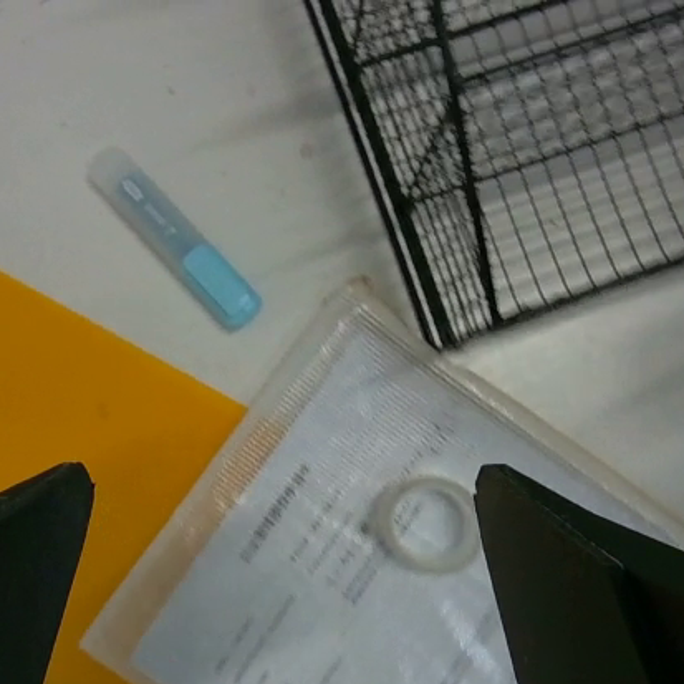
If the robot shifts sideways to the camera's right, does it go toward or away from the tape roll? toward
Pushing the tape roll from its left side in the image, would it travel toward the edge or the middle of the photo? the edge
